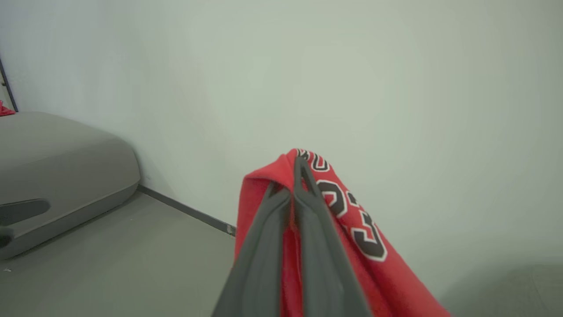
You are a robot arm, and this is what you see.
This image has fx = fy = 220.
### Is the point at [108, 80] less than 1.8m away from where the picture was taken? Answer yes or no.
yes

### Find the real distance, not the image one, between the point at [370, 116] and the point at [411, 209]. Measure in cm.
22.1cm

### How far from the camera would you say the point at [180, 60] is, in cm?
68.2cm

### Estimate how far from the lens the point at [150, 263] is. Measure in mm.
742mm

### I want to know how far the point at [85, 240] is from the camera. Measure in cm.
83.1cm

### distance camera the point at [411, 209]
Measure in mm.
474mm

